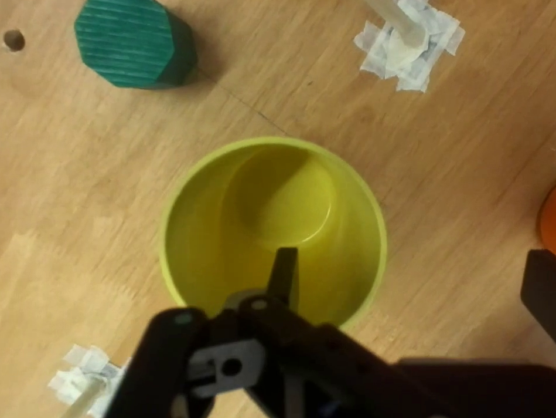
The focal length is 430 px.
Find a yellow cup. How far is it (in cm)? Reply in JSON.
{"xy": [271, 194], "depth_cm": 22.2}
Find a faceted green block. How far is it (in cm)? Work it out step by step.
Position in the image: (136, 41)
Edges: (78, 44), (193, 44)
Apparent size = 193 - 78 = 115 px
Actual size ≈ 4.6 cm
Distance = focal length × actual size / apparent size = 430 × 4.6 / 115 = 17.2 cm
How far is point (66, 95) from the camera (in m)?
0.21
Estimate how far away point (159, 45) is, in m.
0.17
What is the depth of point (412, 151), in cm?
22.6
